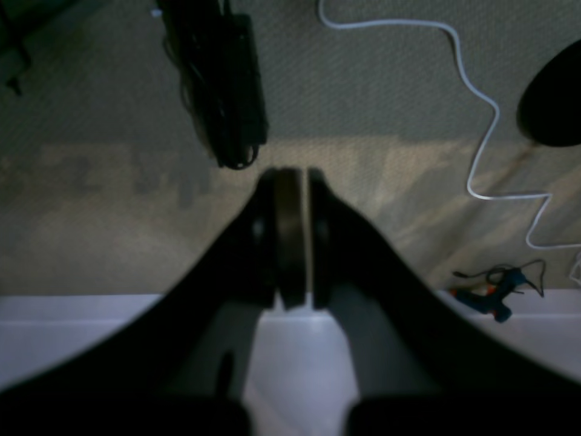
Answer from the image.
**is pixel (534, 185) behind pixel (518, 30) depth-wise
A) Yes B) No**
A

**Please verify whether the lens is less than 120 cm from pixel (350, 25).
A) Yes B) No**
A

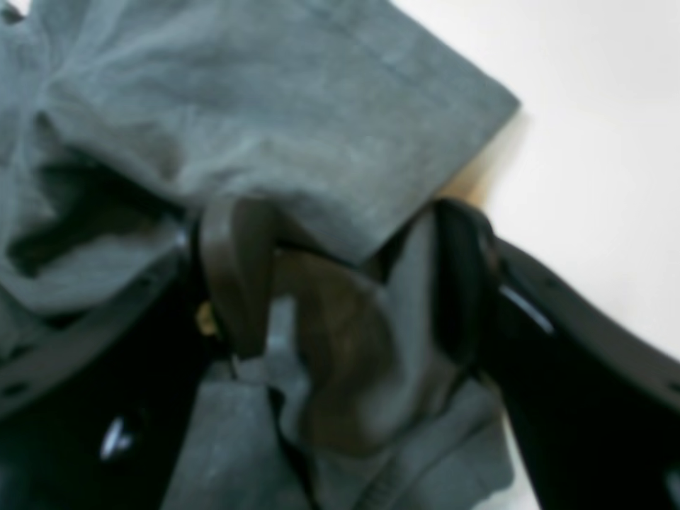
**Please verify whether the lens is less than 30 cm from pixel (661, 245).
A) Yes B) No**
A

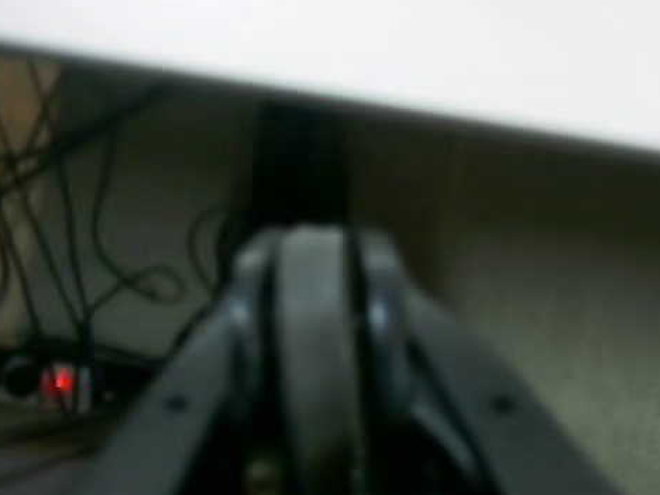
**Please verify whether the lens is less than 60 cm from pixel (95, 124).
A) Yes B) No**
B

